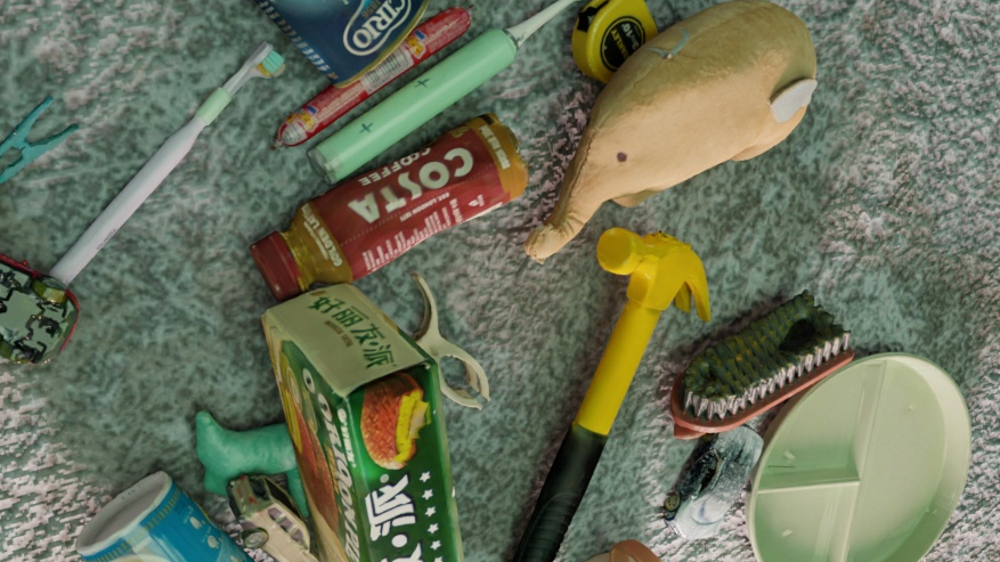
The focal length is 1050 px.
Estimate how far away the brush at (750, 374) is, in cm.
79.0
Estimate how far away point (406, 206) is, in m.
0.62
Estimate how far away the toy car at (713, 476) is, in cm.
82.7
